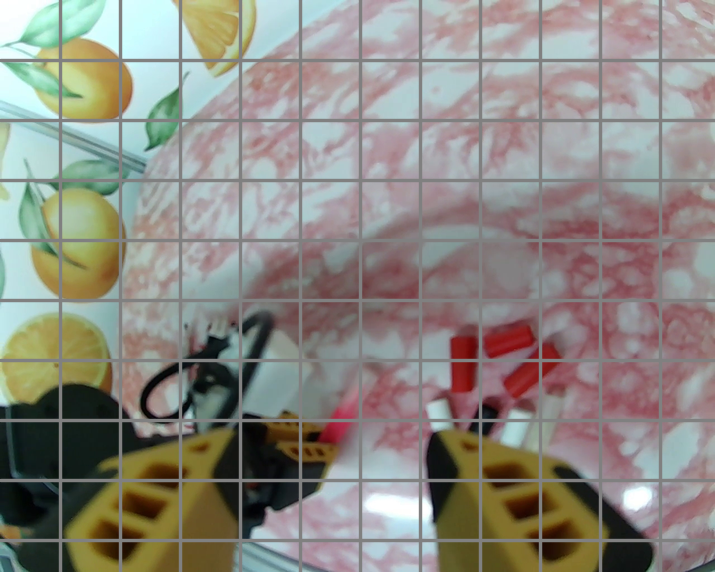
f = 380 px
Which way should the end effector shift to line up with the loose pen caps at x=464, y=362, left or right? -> right
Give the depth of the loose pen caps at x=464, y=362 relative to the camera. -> around 22.5cm
